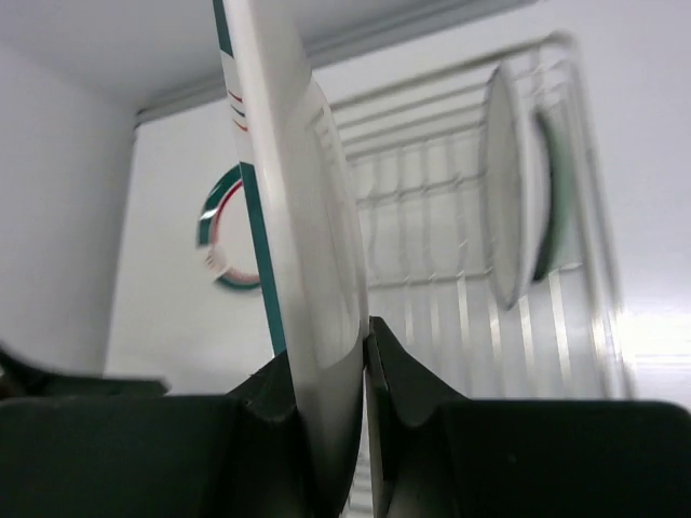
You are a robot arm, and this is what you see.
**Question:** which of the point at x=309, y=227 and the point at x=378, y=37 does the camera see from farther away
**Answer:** Looks like the point at x=378, y=37.

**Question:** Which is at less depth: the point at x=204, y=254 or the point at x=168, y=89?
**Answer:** The point at x=204, y=254 sits closer.

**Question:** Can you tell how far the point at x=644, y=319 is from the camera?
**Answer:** Roughly 38.6 centimeters from the viewpoint.

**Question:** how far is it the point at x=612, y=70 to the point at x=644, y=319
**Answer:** It's about 26.0 centimeters.

